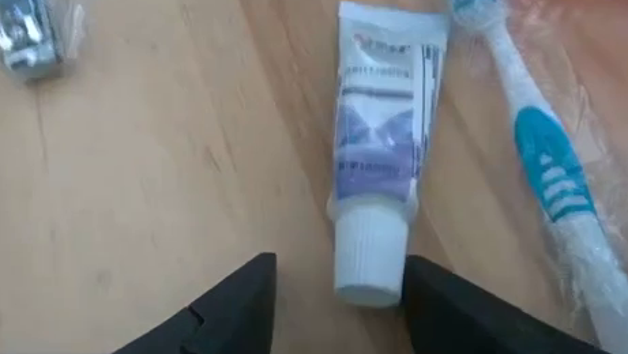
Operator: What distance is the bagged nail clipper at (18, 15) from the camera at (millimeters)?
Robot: 135mm from the camera.
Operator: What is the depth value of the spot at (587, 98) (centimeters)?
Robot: It's roughly 14.0cm from the lens.
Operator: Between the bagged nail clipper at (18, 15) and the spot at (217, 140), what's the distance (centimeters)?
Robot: approx 7.4cm
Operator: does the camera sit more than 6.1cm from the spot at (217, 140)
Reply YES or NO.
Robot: YES
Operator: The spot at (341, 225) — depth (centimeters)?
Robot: Estimated at 10.0cm.
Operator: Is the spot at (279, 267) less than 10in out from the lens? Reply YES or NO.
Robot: YES
